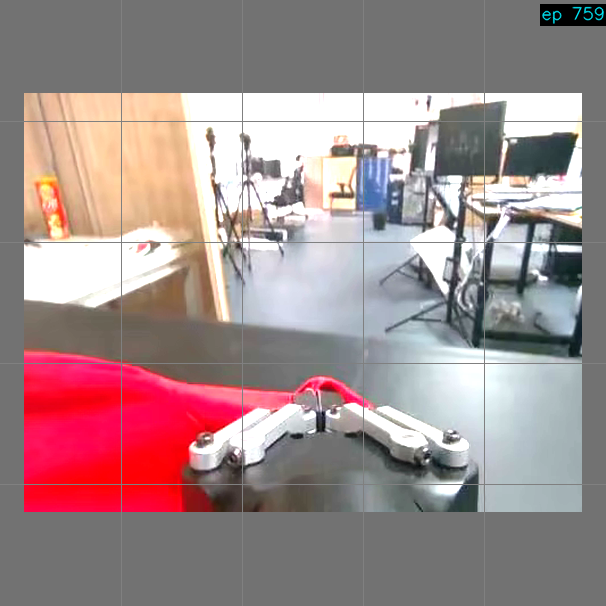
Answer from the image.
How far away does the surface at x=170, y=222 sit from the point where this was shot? 1.46 metres.
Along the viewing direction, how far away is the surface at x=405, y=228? 5.71 metres.
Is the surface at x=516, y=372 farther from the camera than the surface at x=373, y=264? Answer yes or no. No.
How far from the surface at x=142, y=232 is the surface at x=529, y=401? 1.12 metres.
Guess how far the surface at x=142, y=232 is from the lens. 1.16 metres.
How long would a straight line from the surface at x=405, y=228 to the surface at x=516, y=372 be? 5.59 metres.
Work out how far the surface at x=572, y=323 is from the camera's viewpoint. 2.43 metres.
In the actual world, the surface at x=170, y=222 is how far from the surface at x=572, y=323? 2.51 metres.
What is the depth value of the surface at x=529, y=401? 0.36 metres.
